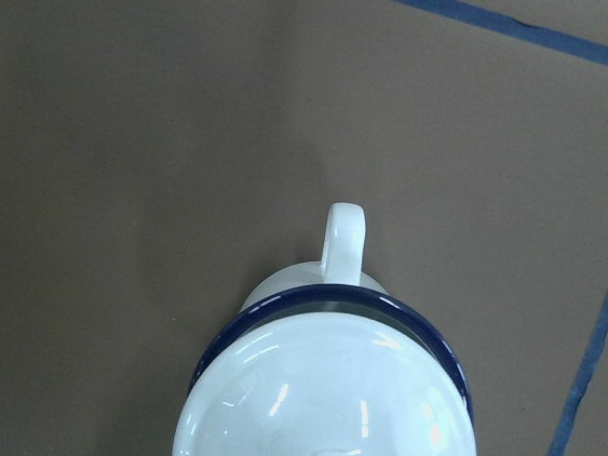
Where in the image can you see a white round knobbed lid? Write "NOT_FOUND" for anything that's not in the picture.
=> (324, 403)
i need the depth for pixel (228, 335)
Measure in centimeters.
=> 19.1
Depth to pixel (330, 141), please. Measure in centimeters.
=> 27.8
